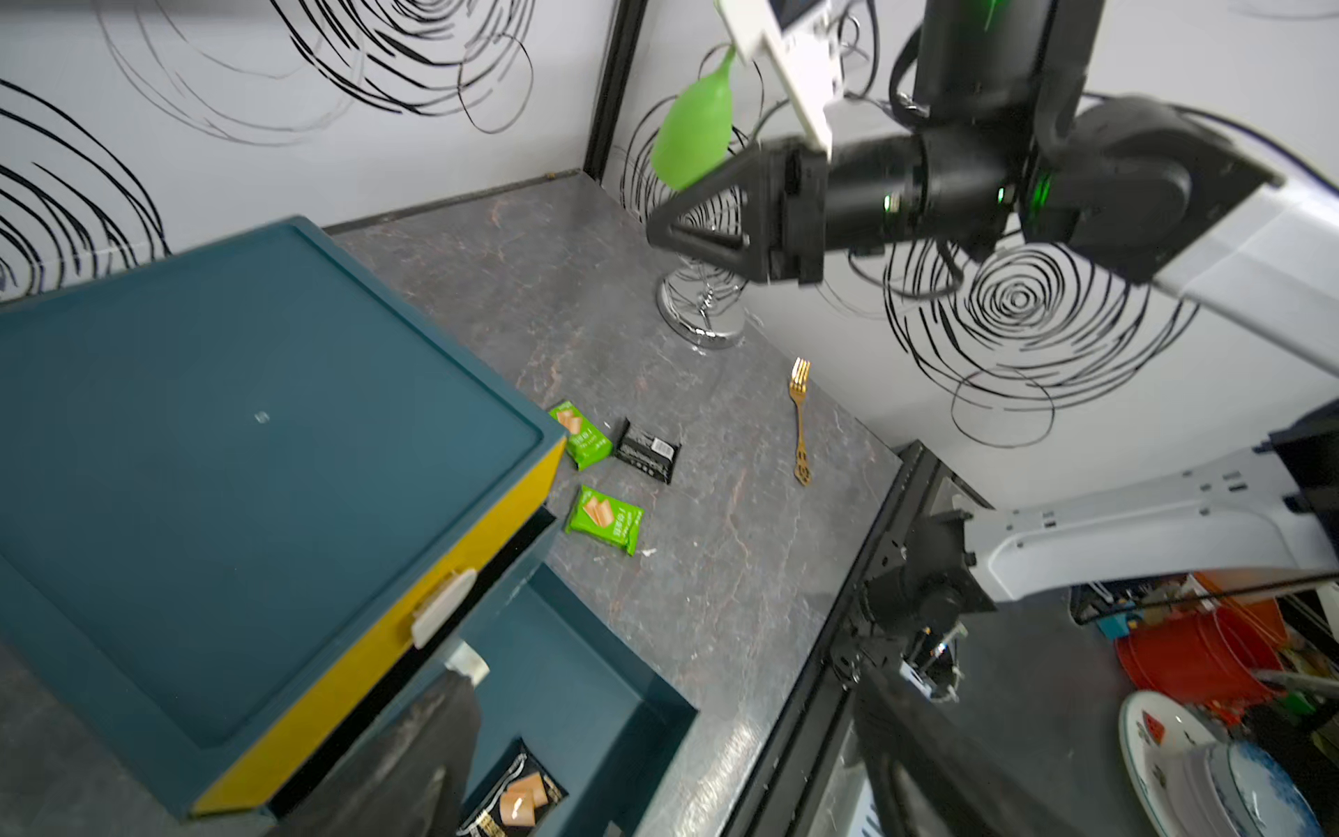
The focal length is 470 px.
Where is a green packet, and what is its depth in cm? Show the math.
Position in the image: (602, 515)
Edges: (572, 507), (639, 532)
Size in pixels = √((639 - 572)² + (532 - 507)²) = 72 px
True size ≈ 7.1 cm
Depth = focal length × true size / size in pixels = 470 × 7.1 / 72 = 46.3 cm
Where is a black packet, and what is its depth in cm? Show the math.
Position in the image: (639, 448)
Edges: (618, 437), (674, 464)
Size in pixels = √((674 - 618)² + (464 - 437)²) = 62 px
True size ≈ 7.1 cm
Depth = focal length × true size / size in pixels = 470 × 7.1 / 62 = 53.8 cm
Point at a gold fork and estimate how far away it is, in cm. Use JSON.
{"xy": [802, 364], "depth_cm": 73.1}
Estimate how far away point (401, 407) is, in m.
0.235
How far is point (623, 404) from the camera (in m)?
0.580
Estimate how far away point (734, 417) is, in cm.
63.7
